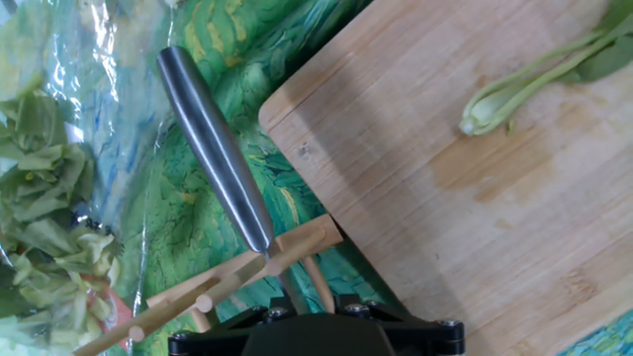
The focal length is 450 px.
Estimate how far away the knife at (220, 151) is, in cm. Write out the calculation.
True size ~ 2.0 cm
Opposite edges: (199, 162), (236, 144)
Apparent size = sqrt((236 - 199)**2 + (162 - 144)**2) = 41 px
Distance = focal length * true size / apparent size = 450 * 2.0 / 41 = 22.0 cm
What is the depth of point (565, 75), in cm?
24.7
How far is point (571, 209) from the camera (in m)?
0.26
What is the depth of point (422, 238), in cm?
27.7
